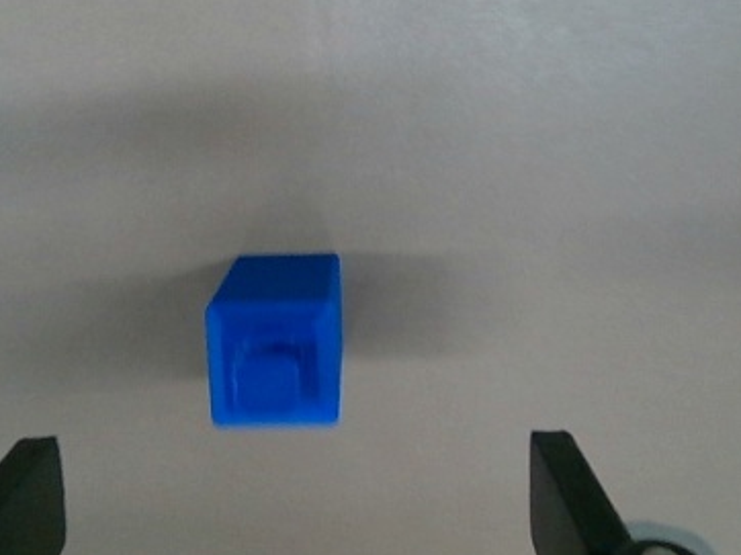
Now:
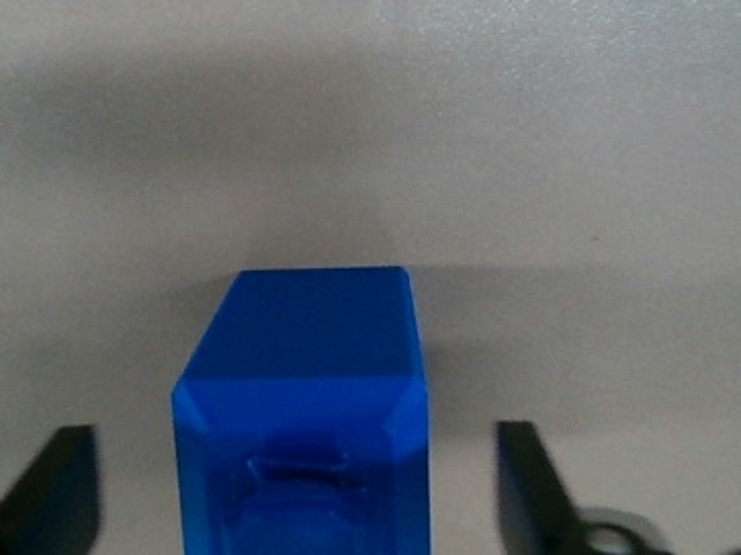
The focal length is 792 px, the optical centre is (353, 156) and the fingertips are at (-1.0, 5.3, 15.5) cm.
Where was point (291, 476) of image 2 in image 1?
[266, 350]
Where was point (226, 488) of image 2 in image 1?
[233, 355]
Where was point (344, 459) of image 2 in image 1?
[294, 340]
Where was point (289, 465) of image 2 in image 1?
[265, 343]
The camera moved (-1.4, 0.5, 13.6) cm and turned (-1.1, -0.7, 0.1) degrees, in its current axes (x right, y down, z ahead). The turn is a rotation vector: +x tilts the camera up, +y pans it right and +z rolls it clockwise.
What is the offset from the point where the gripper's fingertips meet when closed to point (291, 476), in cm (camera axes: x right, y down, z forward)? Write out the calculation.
In image 1: (266, 350)
Lens distortion: small
Without the rotation = (266, 350) rotated by (1.1, 0.7, -0.1) degrees = (276, 334)
Shift in y = 334 - 476 = -142 px
Pixels from centre = 334 - 156 = 178 px
Depth = (focal length × move down - pixels from centre × move ahead) / shift = (792 × 0.5 - 178 × 13.6) / (-142) = (396 - 2420.8) / (-142) = -2024.8 / (-142) = 14.3 cm
Right of the camera = (x - centre x) × depth / focal length = (291 - 353) × 14.3 / 792 = -1.1 cm
Down from the camera = (y - centre y) × depth / focal length = (476 - 156) × 14.3 / 792 = 5.8 cm
From the fingertips = (right, down, depth) - fingertips = (-1.1, 5.8, 14.3) - (-1.0, 5.3, 15.5) = (-0.1, 0.5, -1.2) cm
Between the fingers? yes
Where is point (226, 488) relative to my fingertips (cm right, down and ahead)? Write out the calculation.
In image 1: (233, 355)
Lens distortion: small
Without the rotation = (233, 355) rotated by (1.1, 0.7, -0.1) degrees = (244, 339)
Shift in y = 339 - 488 = -149 px
Pixels from centre = 339 - 156 = 183 px
Depth = (focal length × move down - pixels from centre × move ahead) / shift = (792 × 0.5 - 183 × 13.6) / (-149) = (396 - 2488.8) / (-149) = -2092.8 / (-149) = 14.0 cm
Right of the camera = (x - centre x) × depth / focal length = (226 - 353) × 14.0 / 792 = -2.2 cm
Down from the camera = (y - centre y) × depth / focal length = (488 - 156) × 14.0 / 792 = 5.9 cm
From the fingertips = (right, down, depth) - fingertips = (-2.2, 5.9, 14.0) - (-1.0, 5.3, 15.5) = (-1.2, 0.6, -1.5) cm
Between the fingers? yes
